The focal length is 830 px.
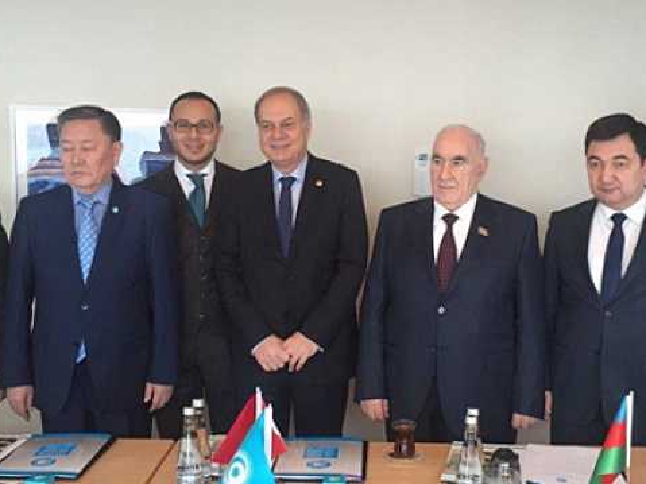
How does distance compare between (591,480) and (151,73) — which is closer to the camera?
(591,480)

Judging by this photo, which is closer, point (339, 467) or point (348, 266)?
point (339, 467)

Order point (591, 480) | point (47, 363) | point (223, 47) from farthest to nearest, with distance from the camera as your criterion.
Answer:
1. point (223, 47)
2. point (47, 363)
3. point (591, 480)

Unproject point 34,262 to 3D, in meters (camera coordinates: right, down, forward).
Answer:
(-1.03, 0.07, 2.96)

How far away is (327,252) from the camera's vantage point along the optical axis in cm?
319

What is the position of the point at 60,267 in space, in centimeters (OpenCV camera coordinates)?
(-93, 9, 294)

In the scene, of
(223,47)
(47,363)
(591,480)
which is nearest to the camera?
(591,480)

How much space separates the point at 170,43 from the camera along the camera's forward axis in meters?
4.04

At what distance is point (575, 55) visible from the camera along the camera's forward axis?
159 inches

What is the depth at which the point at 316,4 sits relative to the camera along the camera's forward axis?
13.2 ft

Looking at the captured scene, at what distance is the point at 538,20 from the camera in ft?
13.2

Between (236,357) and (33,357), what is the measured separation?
2.47 feet

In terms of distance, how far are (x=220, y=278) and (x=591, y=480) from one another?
1.72m

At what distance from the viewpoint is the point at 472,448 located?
207 cm

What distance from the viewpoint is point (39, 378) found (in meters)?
2.95

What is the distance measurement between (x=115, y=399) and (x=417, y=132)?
6.42 feet

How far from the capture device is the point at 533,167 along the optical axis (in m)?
4.09

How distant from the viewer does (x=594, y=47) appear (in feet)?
13.2

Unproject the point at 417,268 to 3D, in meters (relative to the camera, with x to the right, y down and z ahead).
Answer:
(0.34, 0.10, 2.98)

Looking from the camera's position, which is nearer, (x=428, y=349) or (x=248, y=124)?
(x=428, y=349)

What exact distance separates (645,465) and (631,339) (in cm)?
67

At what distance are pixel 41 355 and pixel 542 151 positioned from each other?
2508 millimetres

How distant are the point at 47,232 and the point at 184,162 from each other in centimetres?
75
